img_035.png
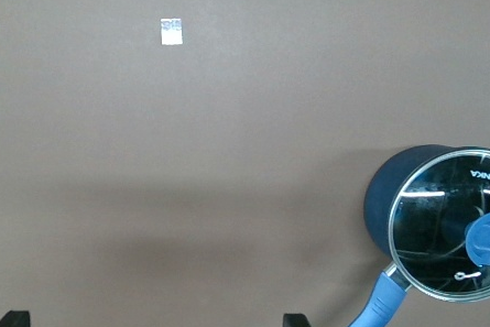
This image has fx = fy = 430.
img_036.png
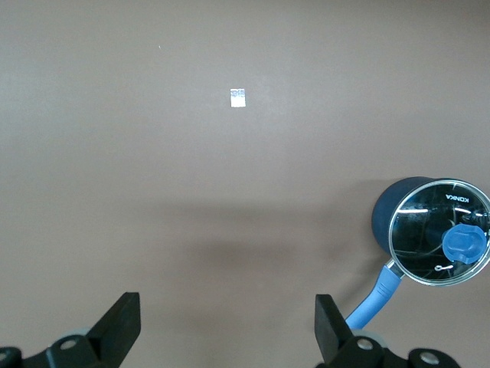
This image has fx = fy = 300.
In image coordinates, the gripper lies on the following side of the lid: left.
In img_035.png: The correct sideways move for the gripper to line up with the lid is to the right.
